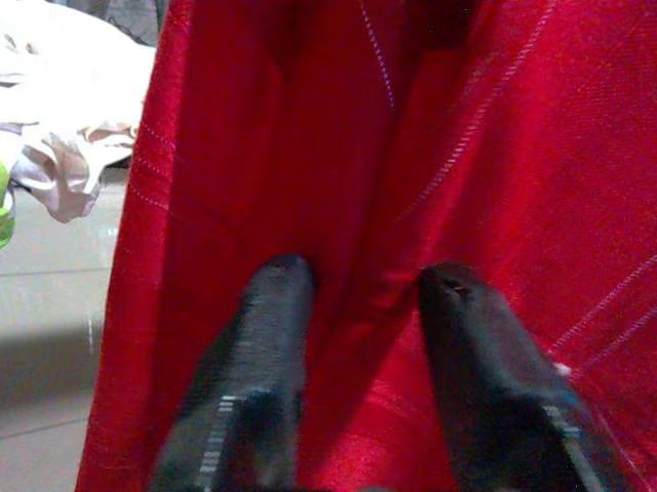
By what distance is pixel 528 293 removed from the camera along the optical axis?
0.097 meters

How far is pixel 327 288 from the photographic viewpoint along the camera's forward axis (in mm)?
102

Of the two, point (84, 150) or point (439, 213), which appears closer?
point (439, 213)

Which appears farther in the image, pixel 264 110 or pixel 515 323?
pixel 264 110

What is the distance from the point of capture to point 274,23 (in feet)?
0.297

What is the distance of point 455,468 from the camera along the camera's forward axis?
0.069 m

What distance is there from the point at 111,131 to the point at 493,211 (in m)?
0.419

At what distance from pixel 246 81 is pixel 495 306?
0.073 meters

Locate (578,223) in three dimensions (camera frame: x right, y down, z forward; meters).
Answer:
(0.055, -0.005, 0.091)

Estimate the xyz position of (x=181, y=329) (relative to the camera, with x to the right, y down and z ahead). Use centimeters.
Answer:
(-3.9, 2.2, 10.8)

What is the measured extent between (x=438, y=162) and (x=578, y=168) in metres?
0.032

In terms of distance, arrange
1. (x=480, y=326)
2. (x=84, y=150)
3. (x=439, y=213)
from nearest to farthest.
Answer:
(x=480, y=326) < (x=439, y=213) < (x=84, y=150)

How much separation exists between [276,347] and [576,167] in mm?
74

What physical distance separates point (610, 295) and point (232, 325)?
0.083 meters

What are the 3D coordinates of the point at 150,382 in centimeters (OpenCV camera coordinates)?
(-4.7, 3.6, 10.9)

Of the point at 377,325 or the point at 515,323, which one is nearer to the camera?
the point at 515,323

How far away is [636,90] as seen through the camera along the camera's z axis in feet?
0.268

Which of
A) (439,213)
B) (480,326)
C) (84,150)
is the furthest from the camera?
(84,150)

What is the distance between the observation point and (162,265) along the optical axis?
0.102 meters

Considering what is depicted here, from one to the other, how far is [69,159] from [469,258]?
0.385 meters

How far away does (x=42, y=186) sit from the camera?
14.63 inches

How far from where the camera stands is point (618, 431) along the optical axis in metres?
0.096

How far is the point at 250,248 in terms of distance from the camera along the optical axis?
106 millimetres
